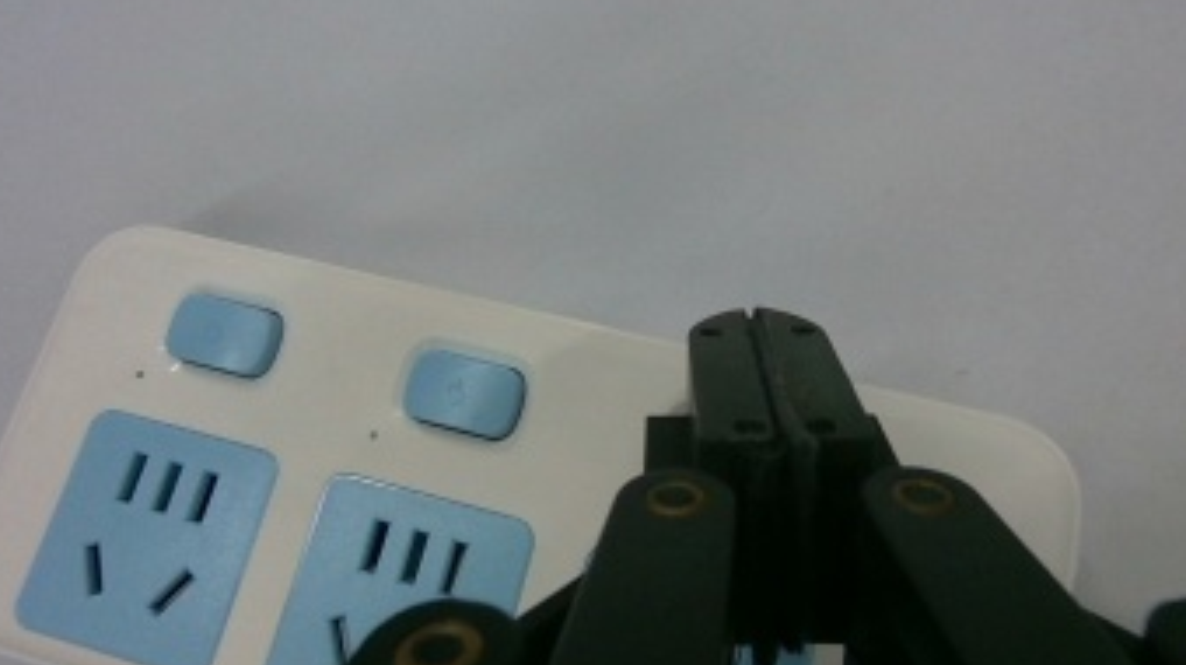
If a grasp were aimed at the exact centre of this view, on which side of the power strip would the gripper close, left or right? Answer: Right.
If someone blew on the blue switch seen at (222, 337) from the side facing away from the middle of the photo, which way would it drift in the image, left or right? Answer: Right.
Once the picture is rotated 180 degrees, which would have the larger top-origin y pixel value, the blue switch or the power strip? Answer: The blue switch.
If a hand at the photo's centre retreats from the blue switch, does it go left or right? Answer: Right.
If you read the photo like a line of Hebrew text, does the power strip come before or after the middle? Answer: After.
